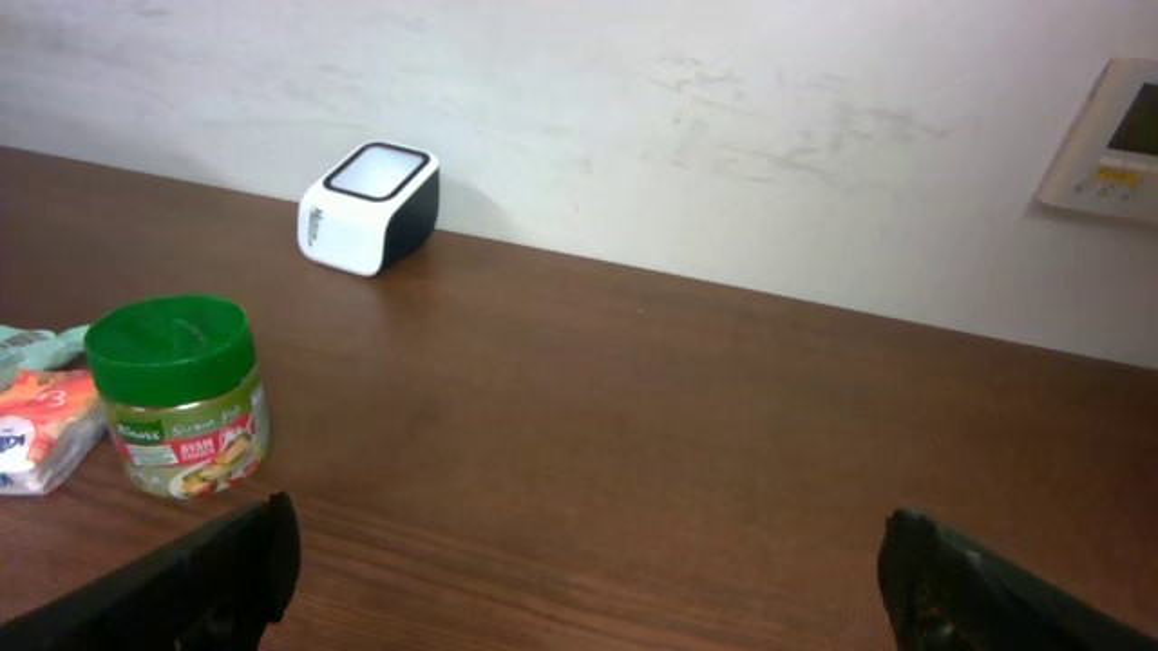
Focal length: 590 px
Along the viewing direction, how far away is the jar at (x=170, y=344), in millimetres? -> 267 mm.
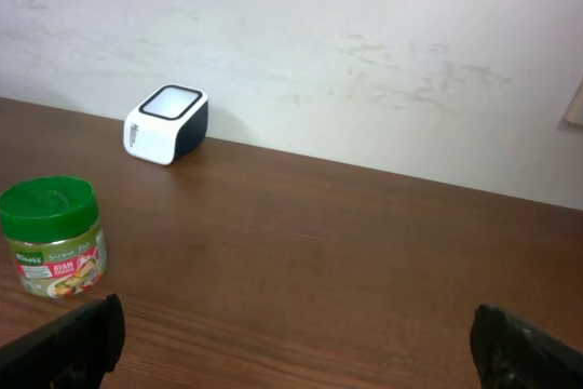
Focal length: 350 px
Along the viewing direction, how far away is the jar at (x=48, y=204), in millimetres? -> 268 mm.
